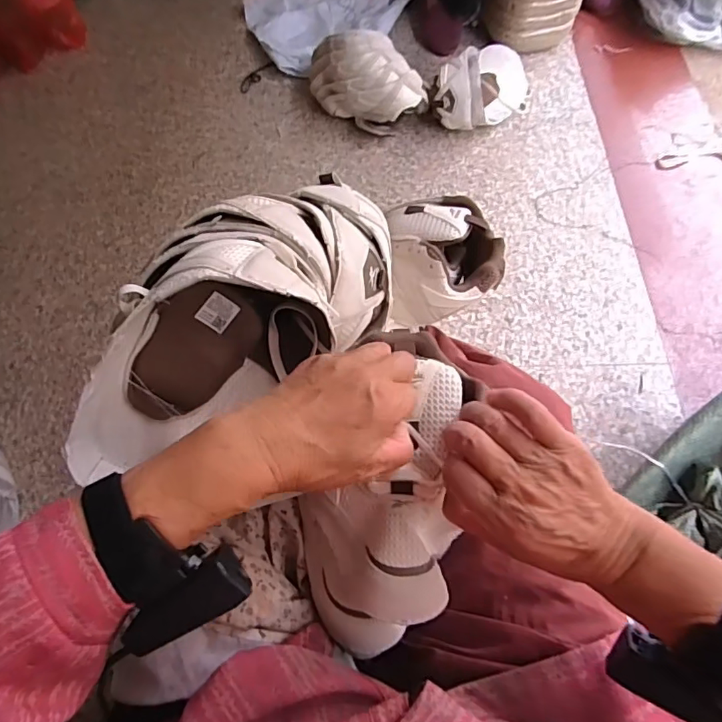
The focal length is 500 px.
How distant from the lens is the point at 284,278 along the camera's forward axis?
34.4 centimetres

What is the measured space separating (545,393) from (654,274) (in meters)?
0.67

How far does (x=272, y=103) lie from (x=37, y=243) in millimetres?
618

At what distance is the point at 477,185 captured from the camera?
106.5 centimetres

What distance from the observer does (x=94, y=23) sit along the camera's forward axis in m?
1.32

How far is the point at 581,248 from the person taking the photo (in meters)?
1.00

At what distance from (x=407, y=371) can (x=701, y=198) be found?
98.8cm

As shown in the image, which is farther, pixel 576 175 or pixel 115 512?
pixel 576 175

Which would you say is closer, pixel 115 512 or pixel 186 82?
pixel 115 512

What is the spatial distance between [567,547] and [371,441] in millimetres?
130

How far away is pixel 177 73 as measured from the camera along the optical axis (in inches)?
48.17

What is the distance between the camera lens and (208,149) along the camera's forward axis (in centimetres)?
110.7

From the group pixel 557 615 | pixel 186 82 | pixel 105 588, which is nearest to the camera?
pixel 105 588

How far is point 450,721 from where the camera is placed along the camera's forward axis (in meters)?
0.30

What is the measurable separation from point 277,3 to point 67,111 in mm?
603

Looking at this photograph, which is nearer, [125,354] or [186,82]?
[125,354]

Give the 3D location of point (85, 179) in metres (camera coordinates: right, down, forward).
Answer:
(-0.626, -0.410, 1.068)

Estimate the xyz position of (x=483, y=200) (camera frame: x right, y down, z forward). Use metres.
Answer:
(0.233, -0.316, 1.046)

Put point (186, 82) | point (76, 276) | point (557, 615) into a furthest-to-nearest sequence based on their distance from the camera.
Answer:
1. point (186, 82)
2. point (76, 276)
3. point (557, 615)

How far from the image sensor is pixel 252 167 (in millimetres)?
1091

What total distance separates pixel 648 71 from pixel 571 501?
1.28 meters

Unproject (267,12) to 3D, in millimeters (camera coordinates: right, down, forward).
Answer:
(-250, -894, 1290)

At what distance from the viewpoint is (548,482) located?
0.30 metres
